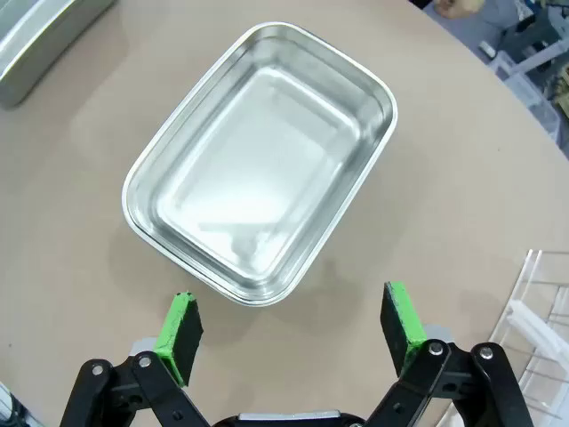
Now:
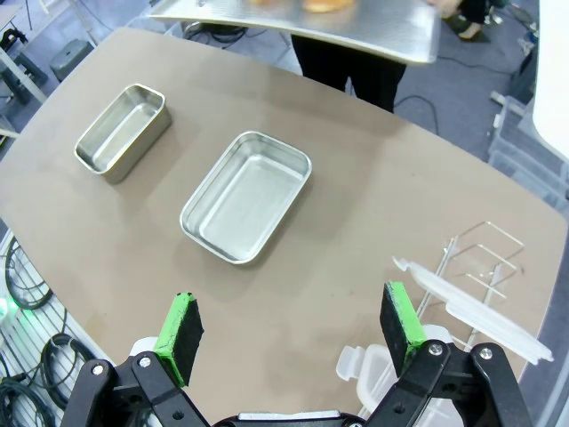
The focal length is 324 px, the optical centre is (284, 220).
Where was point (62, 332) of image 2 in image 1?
out of view
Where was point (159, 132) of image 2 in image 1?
[94, 14]
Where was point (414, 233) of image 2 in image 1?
[496, 240]
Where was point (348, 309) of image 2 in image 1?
hidden
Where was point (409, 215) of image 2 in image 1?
[493, 212]
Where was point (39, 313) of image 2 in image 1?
out of view
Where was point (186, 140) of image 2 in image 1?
[139, 30]
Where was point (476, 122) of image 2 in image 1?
hidden
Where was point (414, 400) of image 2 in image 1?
on the gripper
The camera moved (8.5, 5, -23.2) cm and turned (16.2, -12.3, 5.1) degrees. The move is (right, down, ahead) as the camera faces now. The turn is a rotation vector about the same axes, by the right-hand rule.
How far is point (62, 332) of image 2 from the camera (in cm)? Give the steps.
Match in image 1: out of view, so can't triangulate
Estimated depth ≈ 57.6 cm
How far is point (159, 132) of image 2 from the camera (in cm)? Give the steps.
Match in image 1: (94, 14)
Lens distortion: too large to triangulate
Estimated depth ≈ 54.5 cm
